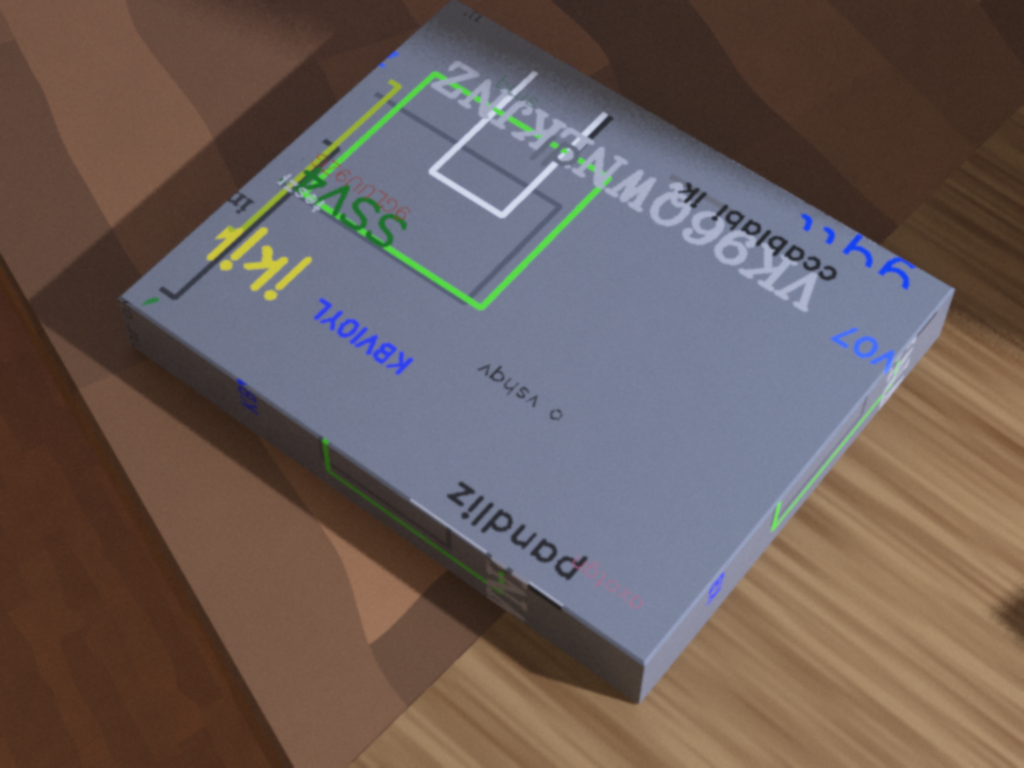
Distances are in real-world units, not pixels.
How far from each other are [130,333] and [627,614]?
6.71 inches

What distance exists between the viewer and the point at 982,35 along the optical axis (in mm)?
641

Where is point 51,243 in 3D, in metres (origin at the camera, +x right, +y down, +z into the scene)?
(-0.139, -0.042, 0.591)

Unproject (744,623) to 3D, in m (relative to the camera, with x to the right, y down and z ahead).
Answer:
(0.062, 0.064, 0.521)

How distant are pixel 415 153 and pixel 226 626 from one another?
153mm

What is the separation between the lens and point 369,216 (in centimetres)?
56.6

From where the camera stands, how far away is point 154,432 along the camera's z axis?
0.55 meters

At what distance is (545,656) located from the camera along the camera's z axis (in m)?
0.52

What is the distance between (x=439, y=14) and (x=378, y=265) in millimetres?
99

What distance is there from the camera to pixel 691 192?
572 millimetres

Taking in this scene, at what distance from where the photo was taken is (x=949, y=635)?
520 mm

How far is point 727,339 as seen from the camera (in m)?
0.54

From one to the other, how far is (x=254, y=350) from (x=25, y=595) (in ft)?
3.08

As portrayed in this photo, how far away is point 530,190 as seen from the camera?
1.876 ft

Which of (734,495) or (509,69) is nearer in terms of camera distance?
(734,495)

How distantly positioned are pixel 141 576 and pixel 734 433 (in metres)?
0.97

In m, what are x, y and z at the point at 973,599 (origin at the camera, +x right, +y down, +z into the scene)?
(0.124, 0.058, 0.526)

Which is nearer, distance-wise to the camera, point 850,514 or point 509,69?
point 850,514

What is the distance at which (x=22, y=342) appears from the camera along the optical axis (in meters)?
1.54

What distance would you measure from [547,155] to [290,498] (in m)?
0.13

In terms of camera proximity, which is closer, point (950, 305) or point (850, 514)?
point (850, 514)
